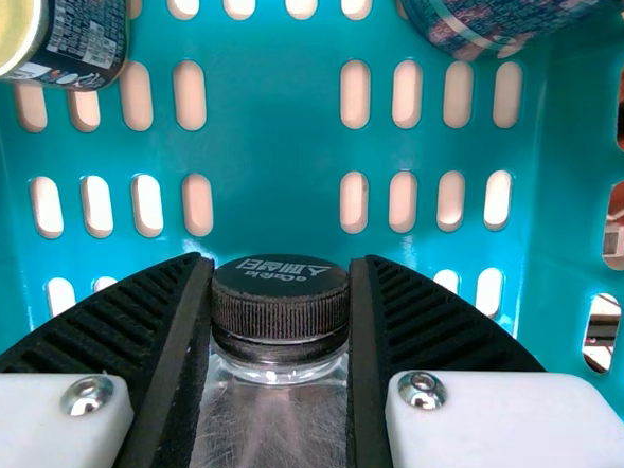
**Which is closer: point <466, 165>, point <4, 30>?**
point <4, 30>

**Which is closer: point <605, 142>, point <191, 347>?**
point <191, 347>

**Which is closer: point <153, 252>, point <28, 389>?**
point <28, 389>

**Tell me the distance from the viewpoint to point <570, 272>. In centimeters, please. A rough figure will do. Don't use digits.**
fourteen centimetres

